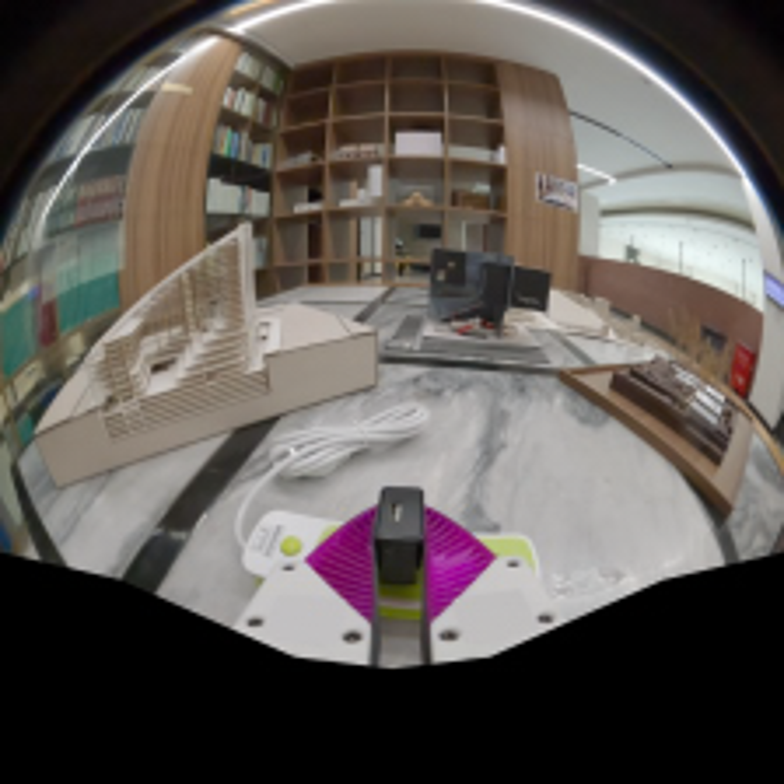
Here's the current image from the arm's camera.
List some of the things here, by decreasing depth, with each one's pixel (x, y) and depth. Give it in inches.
black computer monitor: [463, 285], 30.7 in
black computer monitor: [530, 288], 24.3 in
white architectural model: [197, 358], 11.9 in
white coiled cable: [320, 449], 11.2 in

